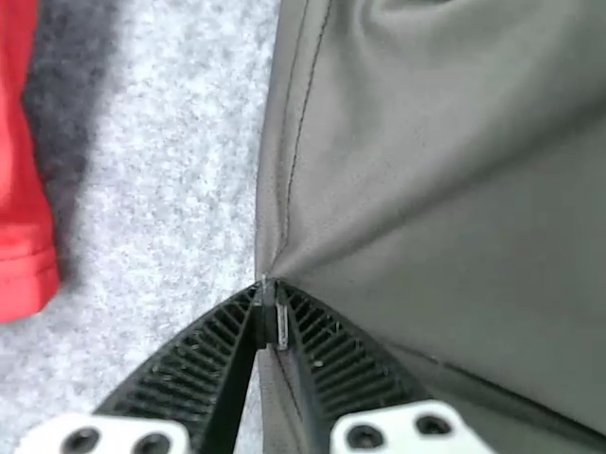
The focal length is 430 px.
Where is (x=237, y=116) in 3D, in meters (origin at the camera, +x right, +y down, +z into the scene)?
(-0.018, -0.035, 0.143)

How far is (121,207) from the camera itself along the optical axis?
14.9 cm

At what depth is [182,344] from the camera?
3.82 inches

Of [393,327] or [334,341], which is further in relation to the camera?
[393,327]

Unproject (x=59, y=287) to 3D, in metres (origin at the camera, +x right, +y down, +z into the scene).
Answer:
(-0.081, 0.023, 0.152)

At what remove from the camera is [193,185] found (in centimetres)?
14.6

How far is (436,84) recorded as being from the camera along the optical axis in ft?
0.434

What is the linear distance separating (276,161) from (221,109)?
2.8cm

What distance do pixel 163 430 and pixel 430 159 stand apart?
10.1 centimetres

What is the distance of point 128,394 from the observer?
3.33 inches

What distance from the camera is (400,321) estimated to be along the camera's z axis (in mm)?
137

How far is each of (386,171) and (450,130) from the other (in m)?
0.022

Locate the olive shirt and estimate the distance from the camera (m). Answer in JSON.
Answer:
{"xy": [436, 189], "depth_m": 0.132}

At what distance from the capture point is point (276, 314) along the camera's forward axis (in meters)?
0.120

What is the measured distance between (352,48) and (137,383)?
0.360 ft

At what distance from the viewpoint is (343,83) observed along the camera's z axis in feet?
0.440

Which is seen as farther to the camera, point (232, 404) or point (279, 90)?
point (279, 90)
